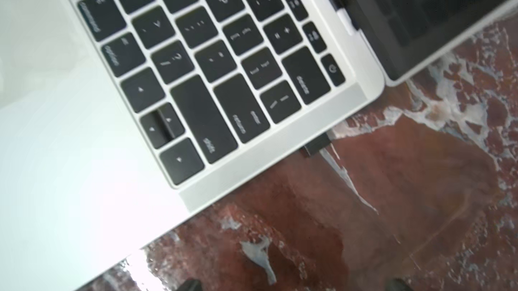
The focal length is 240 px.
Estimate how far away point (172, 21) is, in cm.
12.3
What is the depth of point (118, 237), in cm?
11.3
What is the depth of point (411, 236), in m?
0.137
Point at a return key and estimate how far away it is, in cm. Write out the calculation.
Location: (245, 119)
Endpoints: (226, 81), (257, 135)
Size in pixels = √((257 − 226)² + (135 − 81)²) = 62 px
True size ≈ 3.0 cm
Distance from the camera = focal length × true size / size in pixels = 240 × 3.0 / 62 = 11.6 cm
